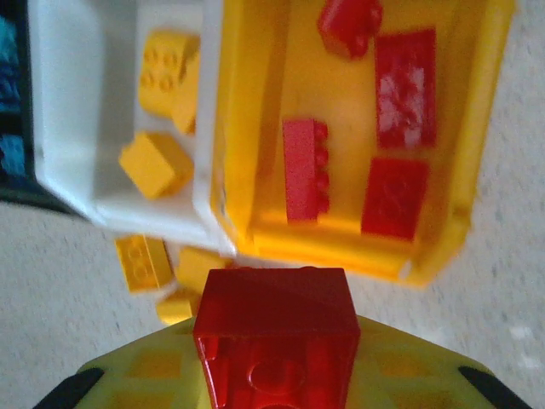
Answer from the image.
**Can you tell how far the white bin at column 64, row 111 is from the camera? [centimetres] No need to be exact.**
about 20 centimetres

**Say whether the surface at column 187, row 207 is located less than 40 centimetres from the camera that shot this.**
yes

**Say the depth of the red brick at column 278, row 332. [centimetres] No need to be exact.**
about 6 centimetres

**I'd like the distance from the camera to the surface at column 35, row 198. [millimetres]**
about 261 millimetres

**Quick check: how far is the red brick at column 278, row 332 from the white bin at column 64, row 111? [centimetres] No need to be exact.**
about 21 centimetres

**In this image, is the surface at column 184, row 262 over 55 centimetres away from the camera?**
no

